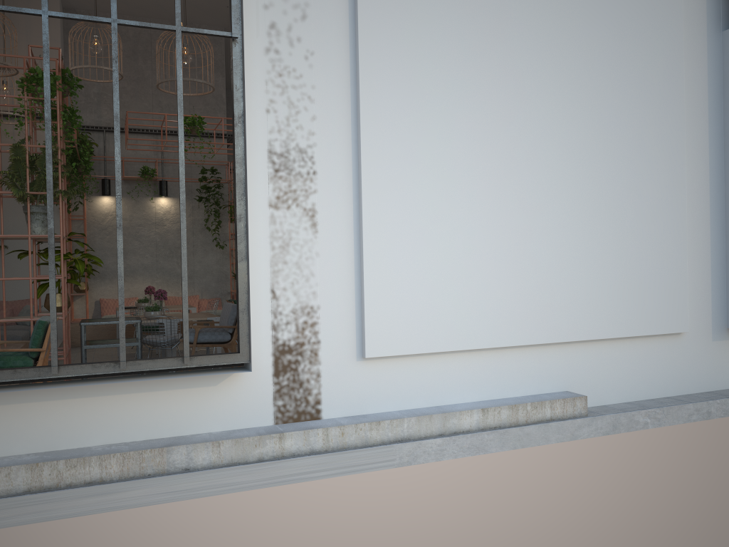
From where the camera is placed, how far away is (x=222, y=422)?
5203mm

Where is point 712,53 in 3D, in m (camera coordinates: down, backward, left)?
(-2.55, -7.30, -4.02)

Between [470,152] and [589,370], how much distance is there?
8.63 feet

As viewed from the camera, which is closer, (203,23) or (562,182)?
(562,182)

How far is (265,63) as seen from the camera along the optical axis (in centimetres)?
533

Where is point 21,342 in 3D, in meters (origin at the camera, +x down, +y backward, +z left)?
(0.65, -6.00, 3.27)

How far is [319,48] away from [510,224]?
8.03 feet

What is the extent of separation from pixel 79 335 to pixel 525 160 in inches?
409

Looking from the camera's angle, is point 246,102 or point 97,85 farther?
point 97,85

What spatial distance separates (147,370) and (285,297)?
127 centimetres

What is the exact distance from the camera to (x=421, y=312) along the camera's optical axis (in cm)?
581

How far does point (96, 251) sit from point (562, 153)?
36.1 feet

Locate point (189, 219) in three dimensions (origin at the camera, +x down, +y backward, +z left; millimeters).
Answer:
(-1253, -14719, 4091)

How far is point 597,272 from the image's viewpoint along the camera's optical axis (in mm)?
6578

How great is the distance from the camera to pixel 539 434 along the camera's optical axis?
5.96 metres

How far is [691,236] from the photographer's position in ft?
23.5

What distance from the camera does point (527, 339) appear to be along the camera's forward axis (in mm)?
6249

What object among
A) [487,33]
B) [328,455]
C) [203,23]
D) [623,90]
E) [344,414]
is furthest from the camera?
[203,23]

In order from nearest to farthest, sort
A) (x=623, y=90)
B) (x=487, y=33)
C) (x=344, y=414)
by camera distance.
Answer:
(x=344, y=414)
(x=487, y=33)
(x=623, y=90)

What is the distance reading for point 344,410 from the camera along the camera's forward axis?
5.60 m

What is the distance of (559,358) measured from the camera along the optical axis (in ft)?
21.3

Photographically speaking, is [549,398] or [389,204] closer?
[389,204]

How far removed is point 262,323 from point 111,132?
34.8 ft
